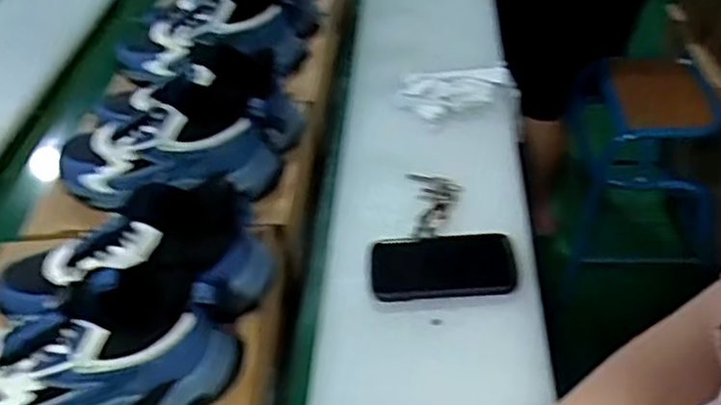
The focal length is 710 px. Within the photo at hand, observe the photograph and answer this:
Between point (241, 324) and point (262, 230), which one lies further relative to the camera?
point (262, 230)

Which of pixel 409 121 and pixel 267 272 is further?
pixel 409 121

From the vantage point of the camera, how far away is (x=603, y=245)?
1.902 metres

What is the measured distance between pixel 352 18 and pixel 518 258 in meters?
0.638

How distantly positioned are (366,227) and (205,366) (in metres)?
0.299

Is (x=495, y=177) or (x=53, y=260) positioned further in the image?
(x=495, y=177)

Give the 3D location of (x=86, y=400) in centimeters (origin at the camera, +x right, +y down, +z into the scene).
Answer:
(-22.9, 16.5, 59.3)

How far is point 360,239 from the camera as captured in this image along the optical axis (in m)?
0.844

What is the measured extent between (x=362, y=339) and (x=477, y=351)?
120 millimetres

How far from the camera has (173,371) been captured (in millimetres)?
597

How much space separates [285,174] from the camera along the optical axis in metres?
0.880

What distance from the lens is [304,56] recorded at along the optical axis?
1.086 metres

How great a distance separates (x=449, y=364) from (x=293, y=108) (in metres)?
0.379

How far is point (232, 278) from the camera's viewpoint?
2.235 feet

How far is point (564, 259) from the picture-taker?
74.10 inches

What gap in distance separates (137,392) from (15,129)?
2.392 feet

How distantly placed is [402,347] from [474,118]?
421 mm

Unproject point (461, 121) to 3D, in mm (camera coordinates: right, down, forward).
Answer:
(146, -117, 1032)

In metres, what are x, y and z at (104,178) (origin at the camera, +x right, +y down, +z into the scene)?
(-0.293, -0.027, 0.815)

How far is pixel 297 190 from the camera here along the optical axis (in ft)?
2.768

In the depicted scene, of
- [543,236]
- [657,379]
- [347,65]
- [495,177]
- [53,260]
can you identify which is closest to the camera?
[657,379]

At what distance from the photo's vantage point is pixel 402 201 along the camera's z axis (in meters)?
0.903

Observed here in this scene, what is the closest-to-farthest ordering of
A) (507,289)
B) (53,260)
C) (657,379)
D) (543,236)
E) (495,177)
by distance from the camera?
1. (657,379)
2. (53,260)
3. (507,289)
4. (495,177)
5. (543,236)
